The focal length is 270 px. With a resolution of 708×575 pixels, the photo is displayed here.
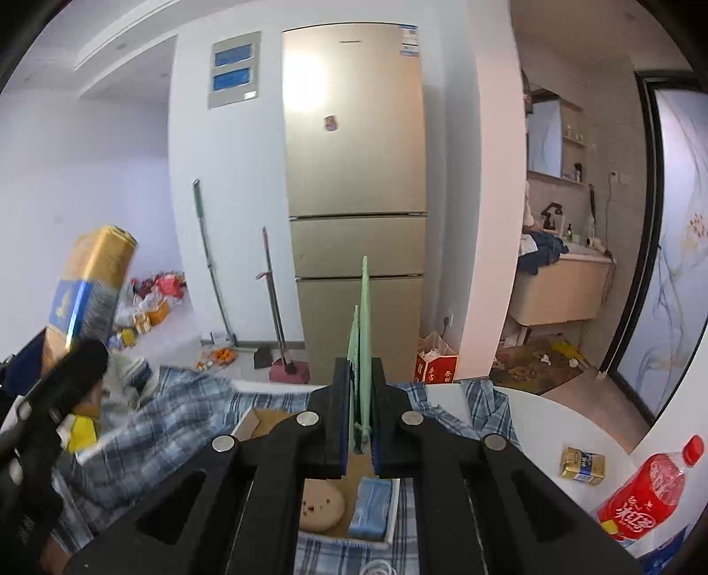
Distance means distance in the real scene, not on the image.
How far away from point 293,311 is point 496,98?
1.65 m

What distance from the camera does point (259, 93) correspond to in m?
1.17

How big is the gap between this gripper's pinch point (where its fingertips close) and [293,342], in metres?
1.77

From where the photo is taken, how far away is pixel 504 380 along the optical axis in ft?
4.74

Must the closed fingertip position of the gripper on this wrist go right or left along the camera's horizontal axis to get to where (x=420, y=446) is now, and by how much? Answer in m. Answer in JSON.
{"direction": "right", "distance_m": 0.018}

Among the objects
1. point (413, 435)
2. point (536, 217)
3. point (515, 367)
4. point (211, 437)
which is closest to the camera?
point (413, 435)

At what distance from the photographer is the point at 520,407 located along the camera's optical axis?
41.1 centimetres

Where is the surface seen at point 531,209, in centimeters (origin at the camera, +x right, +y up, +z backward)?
(112.7, 54.2, -138.6)

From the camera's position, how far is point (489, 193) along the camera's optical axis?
100.0 centimetres

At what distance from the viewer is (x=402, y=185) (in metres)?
0.94

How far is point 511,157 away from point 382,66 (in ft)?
2.14

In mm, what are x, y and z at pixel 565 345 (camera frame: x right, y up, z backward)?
(1682, -399, -1641)

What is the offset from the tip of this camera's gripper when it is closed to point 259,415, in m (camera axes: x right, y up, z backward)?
(-0.155, -0.162, -0.271)

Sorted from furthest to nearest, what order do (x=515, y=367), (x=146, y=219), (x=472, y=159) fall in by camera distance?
(x=146, y=219)
(x=515, y=367)
(x=472, y=159)

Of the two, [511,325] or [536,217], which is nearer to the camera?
[536,217]

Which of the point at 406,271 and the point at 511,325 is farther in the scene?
the point at 511,325

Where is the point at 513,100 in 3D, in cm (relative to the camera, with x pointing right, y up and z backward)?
(70.5, 85.3, -80.3)

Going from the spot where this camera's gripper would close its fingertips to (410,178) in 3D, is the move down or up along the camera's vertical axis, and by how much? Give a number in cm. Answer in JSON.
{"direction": "up", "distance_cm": 46.7}

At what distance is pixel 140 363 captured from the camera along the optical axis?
1.564ft

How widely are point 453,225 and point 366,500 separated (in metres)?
1.36

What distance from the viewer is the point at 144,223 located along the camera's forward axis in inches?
93.45

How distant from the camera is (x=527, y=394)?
0.44m

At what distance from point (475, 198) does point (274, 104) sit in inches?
46.30

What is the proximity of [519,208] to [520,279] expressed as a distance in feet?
1.26

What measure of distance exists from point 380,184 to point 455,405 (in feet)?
2.57

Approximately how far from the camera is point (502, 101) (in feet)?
2.67

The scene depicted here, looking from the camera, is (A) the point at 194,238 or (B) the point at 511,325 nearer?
(A) the point at 194,238
